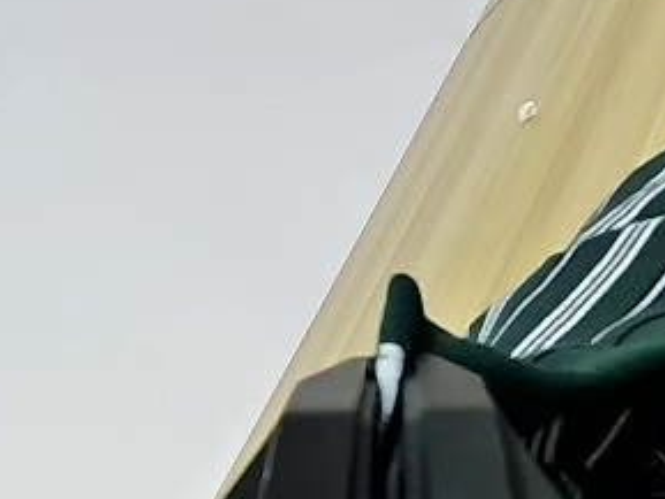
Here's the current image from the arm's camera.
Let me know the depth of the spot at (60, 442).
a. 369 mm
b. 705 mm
b
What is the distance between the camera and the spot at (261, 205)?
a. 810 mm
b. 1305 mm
a
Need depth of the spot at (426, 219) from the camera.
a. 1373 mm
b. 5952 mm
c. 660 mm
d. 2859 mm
c
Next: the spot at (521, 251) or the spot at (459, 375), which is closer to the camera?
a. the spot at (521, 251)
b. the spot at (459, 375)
b
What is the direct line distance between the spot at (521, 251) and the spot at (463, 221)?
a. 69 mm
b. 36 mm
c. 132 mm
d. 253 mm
c
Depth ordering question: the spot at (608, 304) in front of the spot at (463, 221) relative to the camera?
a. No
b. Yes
b
